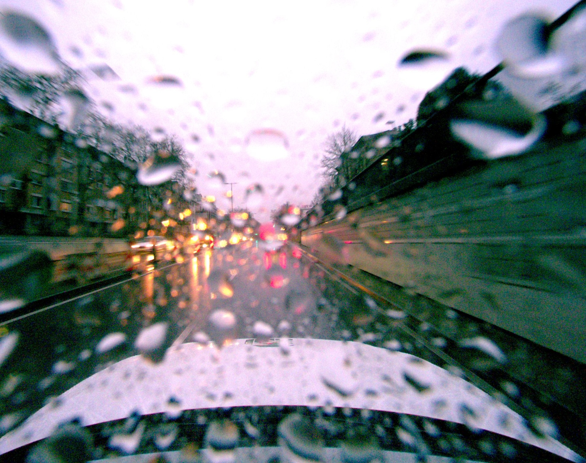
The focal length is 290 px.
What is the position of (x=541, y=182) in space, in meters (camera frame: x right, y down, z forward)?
(2.63, -0.52, 3.42)

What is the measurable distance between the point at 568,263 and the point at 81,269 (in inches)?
384

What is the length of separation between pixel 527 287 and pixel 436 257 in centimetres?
177

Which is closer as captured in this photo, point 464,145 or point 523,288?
point 523,288

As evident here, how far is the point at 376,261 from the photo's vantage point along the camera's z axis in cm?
823

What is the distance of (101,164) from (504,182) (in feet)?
30.2

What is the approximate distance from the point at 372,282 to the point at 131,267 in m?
7.93

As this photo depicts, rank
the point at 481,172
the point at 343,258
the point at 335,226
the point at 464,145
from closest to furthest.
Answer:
the point at 481,172 → the point at 464,145 → the point at 343,258 → the point at 335,226

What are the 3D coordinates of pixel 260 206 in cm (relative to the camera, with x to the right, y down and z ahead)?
(-840, -608, 7264)

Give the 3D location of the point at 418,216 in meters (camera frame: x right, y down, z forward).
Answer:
(2.41, -0.29, 6.02)

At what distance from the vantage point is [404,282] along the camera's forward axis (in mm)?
6650

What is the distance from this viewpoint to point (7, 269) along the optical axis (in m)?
7.08

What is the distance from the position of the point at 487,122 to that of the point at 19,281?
10613 millimetres

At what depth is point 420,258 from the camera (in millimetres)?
5851

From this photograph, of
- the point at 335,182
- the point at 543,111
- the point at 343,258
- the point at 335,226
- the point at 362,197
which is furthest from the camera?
the point at 335,182

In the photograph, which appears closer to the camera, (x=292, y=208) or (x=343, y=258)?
(x=343, y=258)

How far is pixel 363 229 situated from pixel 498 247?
5.33 m

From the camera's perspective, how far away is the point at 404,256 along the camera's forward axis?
6.66 metres

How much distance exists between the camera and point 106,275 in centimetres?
866

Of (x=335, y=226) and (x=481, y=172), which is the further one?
(x=335, y=226)

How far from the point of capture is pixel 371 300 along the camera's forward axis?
651 centimetres

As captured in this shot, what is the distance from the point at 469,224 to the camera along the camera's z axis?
455 centimetres

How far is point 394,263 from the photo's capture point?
7159mm
